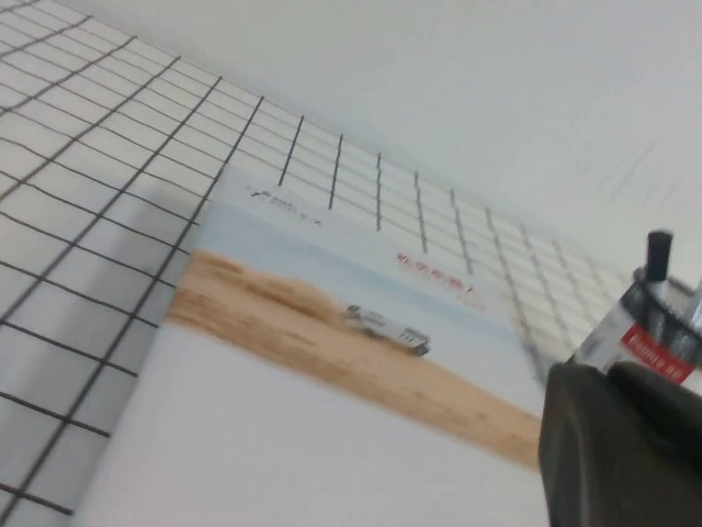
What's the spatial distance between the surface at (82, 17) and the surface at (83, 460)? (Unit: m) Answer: about 0.580 m
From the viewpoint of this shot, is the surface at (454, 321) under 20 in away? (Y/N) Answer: Y
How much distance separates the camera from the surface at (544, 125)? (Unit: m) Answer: about 0.748 m
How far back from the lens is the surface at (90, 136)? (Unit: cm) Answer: about 49.2 cm
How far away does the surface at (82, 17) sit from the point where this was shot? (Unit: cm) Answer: about 70.3 cm
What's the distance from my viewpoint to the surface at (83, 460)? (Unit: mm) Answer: about 266 mm
